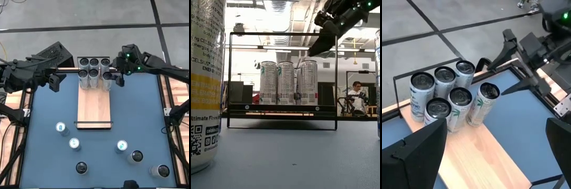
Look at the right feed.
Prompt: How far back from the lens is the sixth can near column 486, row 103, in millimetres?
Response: 431

